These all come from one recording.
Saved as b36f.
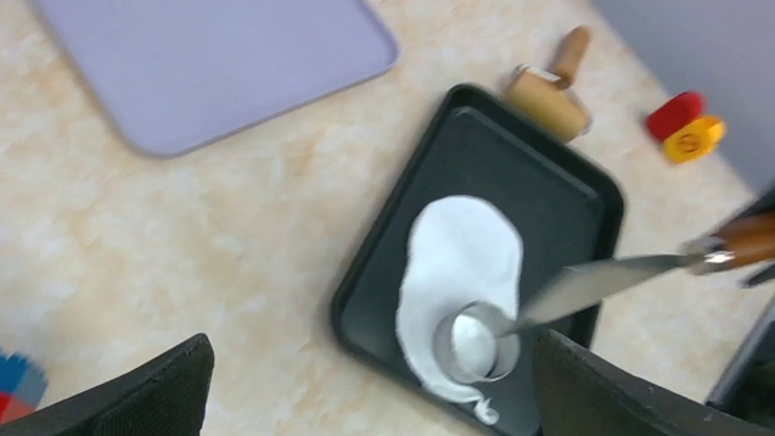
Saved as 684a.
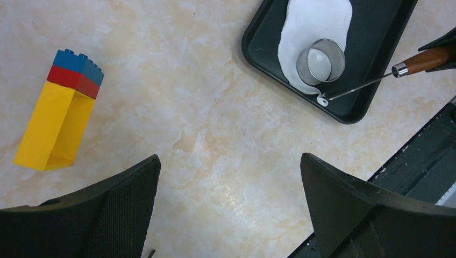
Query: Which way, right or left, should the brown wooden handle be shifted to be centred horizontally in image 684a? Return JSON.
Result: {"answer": "left"}
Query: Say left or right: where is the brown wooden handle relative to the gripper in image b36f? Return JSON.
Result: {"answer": "right"}
